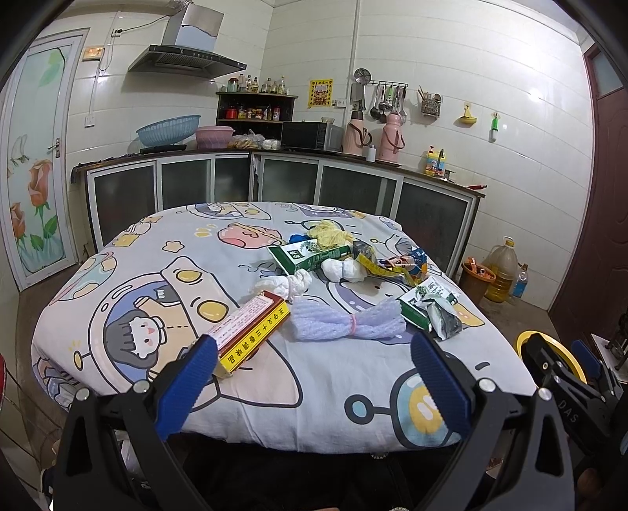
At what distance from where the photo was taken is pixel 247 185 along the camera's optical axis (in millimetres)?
2011

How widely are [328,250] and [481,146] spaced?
1.85 m

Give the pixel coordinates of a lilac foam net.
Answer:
[345, 324]

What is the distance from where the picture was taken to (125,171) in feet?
3.41

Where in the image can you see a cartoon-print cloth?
(165, 283)

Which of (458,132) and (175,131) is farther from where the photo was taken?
(458,132)

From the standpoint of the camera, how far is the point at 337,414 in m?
0.20

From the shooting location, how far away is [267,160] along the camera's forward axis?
183.4 cm

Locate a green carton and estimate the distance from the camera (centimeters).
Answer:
[309,256], 44.6 centimeters

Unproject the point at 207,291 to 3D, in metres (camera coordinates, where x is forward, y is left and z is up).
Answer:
(0.349, 0.166, -0.037)

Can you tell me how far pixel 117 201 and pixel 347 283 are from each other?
1.49 meters

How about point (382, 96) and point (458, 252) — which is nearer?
point (458, 252)

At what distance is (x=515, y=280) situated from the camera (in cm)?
144.6

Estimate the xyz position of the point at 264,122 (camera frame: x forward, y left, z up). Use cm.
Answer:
(213.2, 50.7, 150.1)

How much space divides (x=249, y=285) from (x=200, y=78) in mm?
2377

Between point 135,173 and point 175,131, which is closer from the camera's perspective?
point 135,173

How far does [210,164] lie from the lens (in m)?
1.57

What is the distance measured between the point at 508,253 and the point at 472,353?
1703 millimetres

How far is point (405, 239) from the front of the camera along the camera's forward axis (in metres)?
0.69

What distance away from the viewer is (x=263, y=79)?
6.819ft
